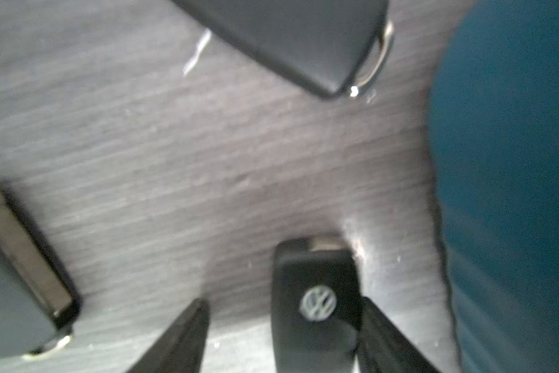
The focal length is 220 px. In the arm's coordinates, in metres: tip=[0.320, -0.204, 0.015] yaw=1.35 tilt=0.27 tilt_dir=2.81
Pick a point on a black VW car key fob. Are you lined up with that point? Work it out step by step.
Black VW car key fob: pixel (311, 39)
Spot straight below the gripper: (276, 310)
Offset right in the picture ≈ 0.010 m
Offset up in the picture ≈ 0.093 m
Picture right, in the arm's axes = (cos(yaw), sin(yaw)) = (cos(1.35), sin(1.35)) = (0.219, 0.976)
Picture up, in the arm's axes = (-sin(yaw), cos(yaw)) = (-0.976, 0.219)
Move = offset right × picture right + offset up × picture up = 0.010 × (0.219, 0.976) + 0.093 × (-0.976, 0.219) = (-0.089, 0.030) m
New position = tip + move = (0.320, -0.204) + (-0.089, 0.030) = (0.231, -0.174) m
Length of the move = √((-0.089)² + 0.030²) = 0.094 m
Lined up (within 0.02 m)? 0.094 ≥ 0.02, so no
